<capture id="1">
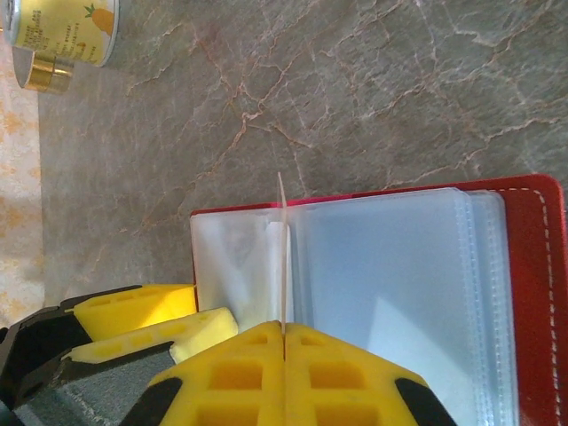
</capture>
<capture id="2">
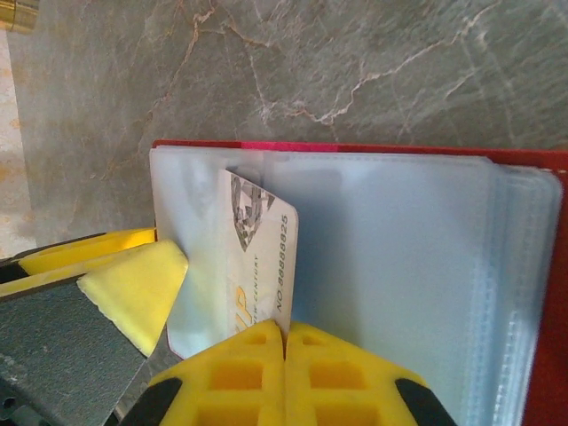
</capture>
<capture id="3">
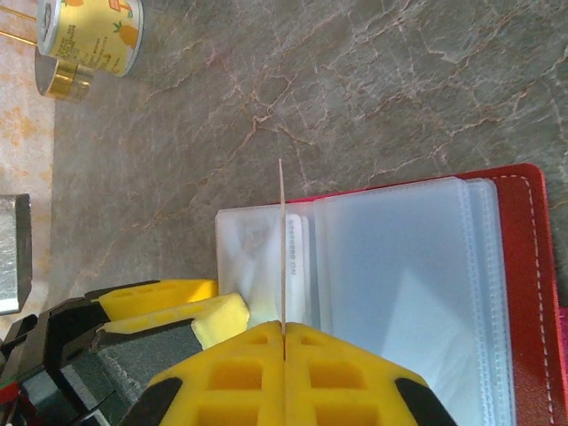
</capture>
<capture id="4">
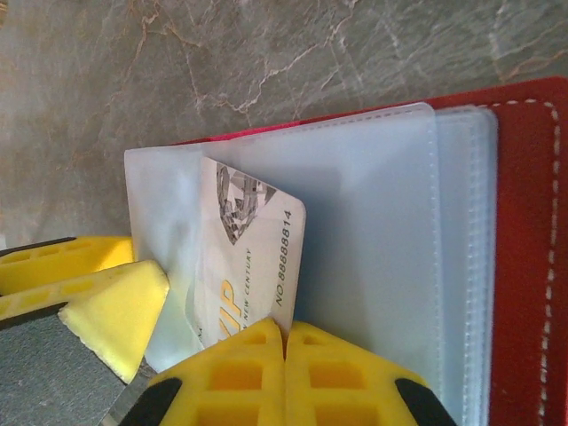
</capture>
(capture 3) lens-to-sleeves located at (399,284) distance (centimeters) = 12.2
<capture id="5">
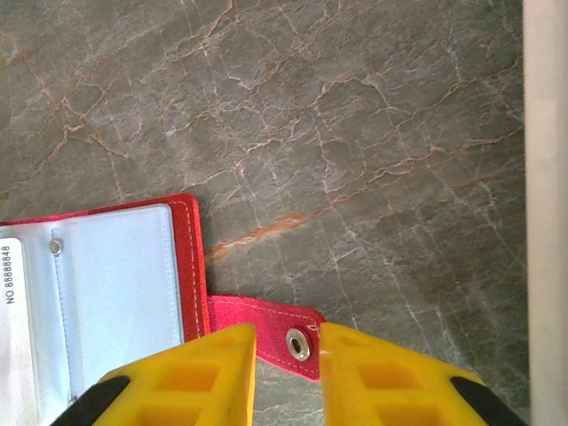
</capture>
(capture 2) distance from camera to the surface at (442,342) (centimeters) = 6.9
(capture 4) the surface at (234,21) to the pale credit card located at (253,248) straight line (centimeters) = 7.3
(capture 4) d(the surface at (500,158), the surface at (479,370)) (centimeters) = 4.0
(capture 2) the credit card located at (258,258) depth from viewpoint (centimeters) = 9.4
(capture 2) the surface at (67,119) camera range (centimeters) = 27.9
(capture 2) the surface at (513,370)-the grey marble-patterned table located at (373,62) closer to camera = surface at (513,370)
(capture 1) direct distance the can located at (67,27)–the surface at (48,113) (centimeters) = 23.2
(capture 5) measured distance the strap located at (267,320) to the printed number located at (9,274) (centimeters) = 11.4
